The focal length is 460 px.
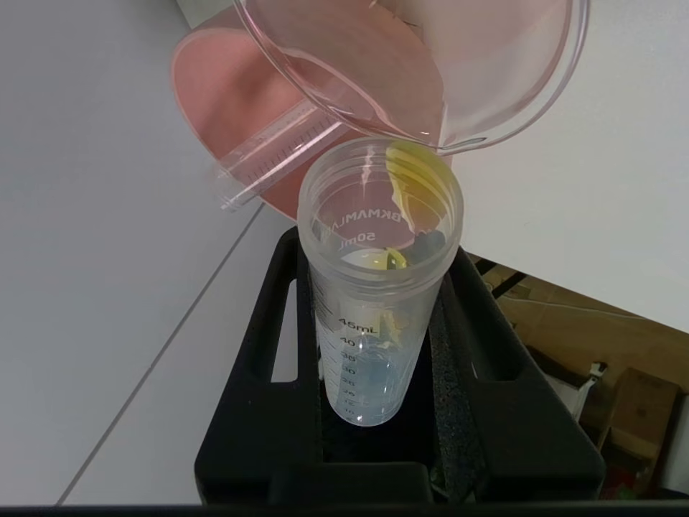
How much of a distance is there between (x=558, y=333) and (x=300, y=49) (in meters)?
2.279

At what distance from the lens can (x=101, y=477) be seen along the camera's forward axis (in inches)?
15.49

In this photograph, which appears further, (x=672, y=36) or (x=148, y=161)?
(x=148, y=161)

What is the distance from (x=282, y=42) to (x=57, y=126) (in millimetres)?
168

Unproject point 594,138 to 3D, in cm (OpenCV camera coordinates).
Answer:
(12.3, -5.9, 23.0)

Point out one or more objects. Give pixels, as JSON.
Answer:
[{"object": "empty clear tube", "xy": [269, 161]}]

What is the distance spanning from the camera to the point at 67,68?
24.8cm

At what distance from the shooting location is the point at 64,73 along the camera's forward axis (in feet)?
0.812

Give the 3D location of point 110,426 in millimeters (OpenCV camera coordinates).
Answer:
(-196, 140, 380)

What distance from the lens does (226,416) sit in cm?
7.2

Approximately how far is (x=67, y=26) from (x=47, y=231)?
0.117 meters

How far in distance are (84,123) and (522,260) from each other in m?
0.313

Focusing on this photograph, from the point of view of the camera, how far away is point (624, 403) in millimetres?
2102

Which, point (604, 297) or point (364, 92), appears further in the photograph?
point (604, 297)

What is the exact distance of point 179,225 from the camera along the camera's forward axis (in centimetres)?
36.8

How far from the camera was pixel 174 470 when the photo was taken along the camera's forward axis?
1.604ft

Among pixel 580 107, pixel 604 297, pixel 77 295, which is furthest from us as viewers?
pixel 604 297

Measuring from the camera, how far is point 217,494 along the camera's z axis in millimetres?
66
